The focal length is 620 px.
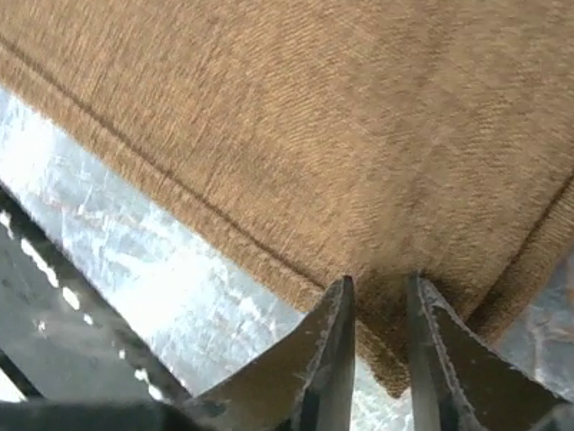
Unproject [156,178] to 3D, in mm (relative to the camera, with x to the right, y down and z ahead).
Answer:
(-34, -10, 175)

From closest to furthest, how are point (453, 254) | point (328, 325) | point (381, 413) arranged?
point (328, 325) → point (453, 254) → point (381, 413)

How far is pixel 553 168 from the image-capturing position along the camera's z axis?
0.127 meters

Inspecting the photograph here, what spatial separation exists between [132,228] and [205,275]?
0.087 feet

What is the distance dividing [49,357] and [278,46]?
5.15 inches

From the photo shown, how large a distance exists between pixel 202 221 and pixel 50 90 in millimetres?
58

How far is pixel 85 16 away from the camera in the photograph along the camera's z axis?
176 millimetres

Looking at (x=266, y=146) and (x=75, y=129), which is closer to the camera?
(x=266, y=146)

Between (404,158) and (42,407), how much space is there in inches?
4.53

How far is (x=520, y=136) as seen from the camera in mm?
129

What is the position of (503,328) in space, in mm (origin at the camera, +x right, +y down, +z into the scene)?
(51, 27, 139)

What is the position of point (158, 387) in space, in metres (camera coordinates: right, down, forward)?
(-0.038, 0.053, 0.197)

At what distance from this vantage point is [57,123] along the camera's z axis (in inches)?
7.35

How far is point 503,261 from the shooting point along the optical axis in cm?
13.6

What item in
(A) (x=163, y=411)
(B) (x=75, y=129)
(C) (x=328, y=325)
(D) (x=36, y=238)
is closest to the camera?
(A) (x=163, y=411)

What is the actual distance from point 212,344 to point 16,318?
75 mm

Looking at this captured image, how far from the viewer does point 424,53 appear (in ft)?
0.445

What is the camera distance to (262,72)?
15.5 centimetres

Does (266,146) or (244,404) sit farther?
(266,146)

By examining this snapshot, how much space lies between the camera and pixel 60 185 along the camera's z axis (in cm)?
19.6

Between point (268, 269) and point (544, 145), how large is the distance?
77mm

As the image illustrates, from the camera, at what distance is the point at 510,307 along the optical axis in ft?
0.451

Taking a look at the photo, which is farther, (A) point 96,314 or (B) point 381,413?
(A) point 96,314
